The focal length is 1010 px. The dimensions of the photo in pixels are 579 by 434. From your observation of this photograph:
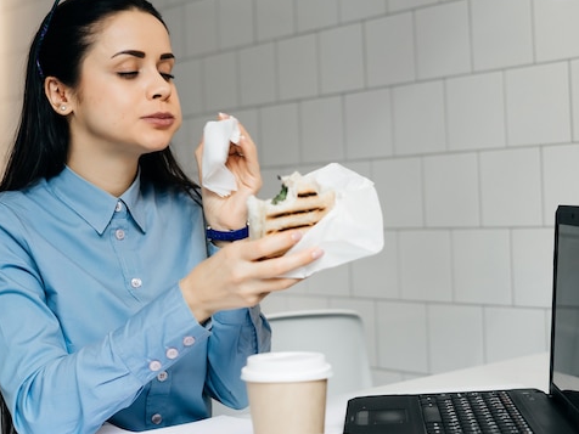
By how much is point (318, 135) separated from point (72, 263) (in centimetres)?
118

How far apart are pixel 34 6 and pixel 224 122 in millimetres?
2584

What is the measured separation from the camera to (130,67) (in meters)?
1.56

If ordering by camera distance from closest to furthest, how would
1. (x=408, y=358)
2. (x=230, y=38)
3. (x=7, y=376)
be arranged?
(x=7, y=376) < (x=408, y=358) < (x=230, y=38)

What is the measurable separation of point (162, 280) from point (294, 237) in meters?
0.57

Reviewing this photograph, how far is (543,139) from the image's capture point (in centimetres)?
206

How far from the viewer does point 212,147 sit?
4.34ft

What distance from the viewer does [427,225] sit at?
2317mm

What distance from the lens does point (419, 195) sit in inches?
91.9

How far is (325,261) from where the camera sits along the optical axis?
1.08 metres

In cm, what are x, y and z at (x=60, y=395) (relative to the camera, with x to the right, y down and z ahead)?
(-28, 22, 125)

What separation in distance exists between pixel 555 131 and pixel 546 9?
0.25 m

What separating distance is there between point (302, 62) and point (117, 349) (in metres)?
1.50

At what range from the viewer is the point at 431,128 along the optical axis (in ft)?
7.53

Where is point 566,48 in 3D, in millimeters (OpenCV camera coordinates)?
(547, -334, 2007)

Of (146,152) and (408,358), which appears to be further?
(408,358)

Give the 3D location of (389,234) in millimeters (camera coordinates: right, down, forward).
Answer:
(239, 40, 2414)

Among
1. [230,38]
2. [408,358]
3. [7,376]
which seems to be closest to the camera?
[7,376]

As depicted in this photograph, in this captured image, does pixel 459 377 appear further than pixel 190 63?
No

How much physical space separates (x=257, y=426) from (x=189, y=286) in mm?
252

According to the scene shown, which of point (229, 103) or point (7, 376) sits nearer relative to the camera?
point (7, 376)

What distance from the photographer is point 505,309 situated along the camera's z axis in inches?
85.3

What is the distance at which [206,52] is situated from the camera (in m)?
2.92
